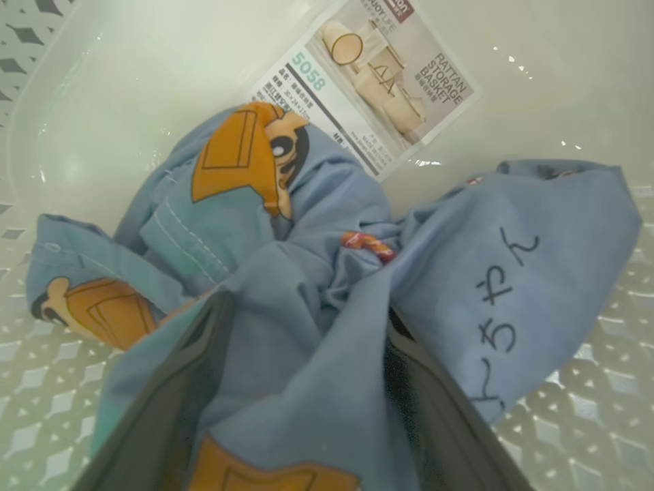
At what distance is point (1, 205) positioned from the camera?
11.1 cm

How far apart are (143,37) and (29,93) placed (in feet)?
0.145

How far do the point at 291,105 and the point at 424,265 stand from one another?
7.9 centimetres

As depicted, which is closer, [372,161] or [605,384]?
[605,384]

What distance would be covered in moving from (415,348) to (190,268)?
0.074 m

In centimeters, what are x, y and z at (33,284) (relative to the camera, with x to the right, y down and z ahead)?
(-10.3, 1.4, 11.0)

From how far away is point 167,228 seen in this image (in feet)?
0.360

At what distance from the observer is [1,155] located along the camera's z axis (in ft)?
0.355

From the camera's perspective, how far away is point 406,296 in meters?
0.095

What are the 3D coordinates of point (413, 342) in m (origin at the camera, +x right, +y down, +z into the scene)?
(0.021, 0.023, 0.082)

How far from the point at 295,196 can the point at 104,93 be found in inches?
3.40

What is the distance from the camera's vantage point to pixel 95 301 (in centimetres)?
10.9

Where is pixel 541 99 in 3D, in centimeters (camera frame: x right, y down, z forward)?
(8.3, -5.6, 13.0)

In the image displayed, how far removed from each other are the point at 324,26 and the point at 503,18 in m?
0.066

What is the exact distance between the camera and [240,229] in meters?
0.105

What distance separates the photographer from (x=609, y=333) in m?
0.107

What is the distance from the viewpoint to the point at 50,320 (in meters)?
0.110

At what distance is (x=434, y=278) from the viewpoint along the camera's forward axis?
94 mm
